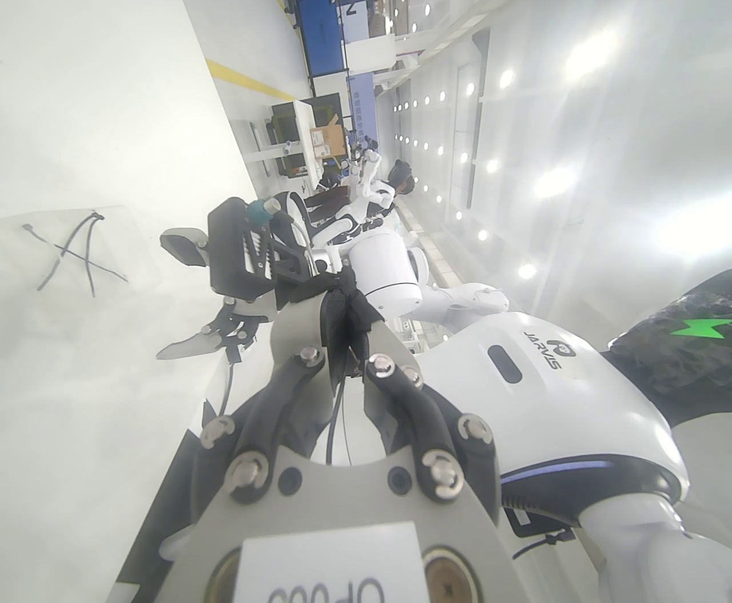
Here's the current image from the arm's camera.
[INFO] the spot at (x=114, y=127) depth: 33 centimetres
[INFO] est. distance the spot at (x=449, y=148) to the spot at (x=148, y=408): 703 centimetres
[INFO] depth to the spot at (x=629, y=254): 322 centimetres
[INFO] the spot at (x=148, y=408) observed depth: 32 centimetres
[INFO] Euclidean distance the spot at (x=453, y=246) to the spot at (x=114, y=127): 639 centimetres
